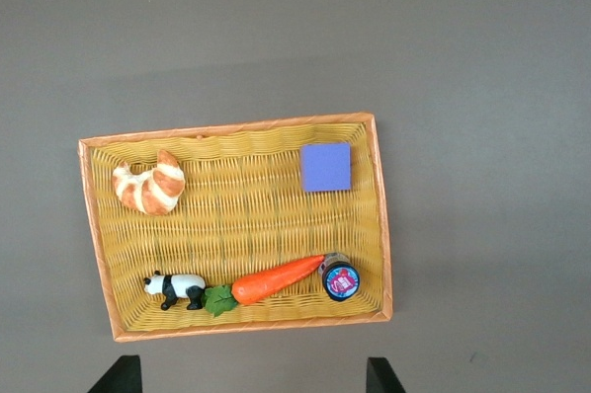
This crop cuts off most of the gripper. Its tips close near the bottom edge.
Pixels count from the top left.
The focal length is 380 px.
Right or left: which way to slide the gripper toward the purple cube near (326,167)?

That's right.

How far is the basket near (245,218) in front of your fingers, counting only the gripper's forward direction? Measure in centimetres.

41.4 centimetres forward.

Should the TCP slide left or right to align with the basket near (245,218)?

The answer is left.

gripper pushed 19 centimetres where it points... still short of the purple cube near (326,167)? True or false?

True

